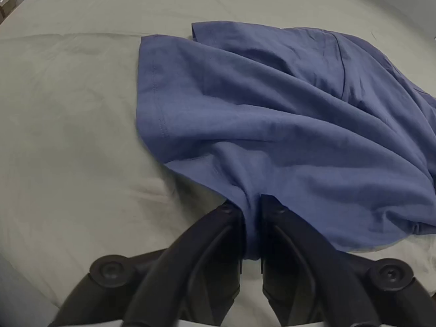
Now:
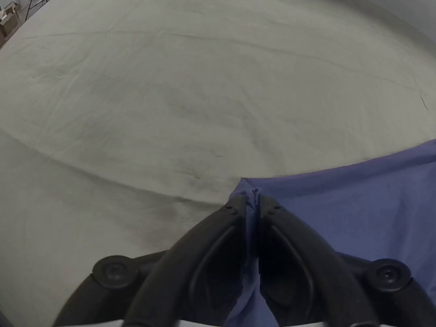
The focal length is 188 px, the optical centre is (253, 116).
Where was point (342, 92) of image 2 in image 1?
[290, 9]
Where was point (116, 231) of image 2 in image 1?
[124, 55]
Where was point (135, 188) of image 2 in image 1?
[144, 34]
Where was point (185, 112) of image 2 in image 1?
[182, 5]
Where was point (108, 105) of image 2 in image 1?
[132, 5]
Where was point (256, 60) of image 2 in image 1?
out of view
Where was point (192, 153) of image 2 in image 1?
[183, 20]
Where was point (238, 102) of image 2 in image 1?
[215, 3]
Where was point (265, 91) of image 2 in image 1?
[234, 1]
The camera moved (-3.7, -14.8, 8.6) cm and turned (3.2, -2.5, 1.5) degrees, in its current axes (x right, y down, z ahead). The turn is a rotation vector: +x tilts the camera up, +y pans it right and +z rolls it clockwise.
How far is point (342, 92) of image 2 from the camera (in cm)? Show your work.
Same point in image 1: (290, 9)
Lens distortion: too large to triangulate
Estimated depth ≈ 22.1 cm
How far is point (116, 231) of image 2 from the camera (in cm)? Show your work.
Same point in image 1: (124, 55)
Lens distortion: too large to triangulate
Estimated depth ≈ 10.5 cm
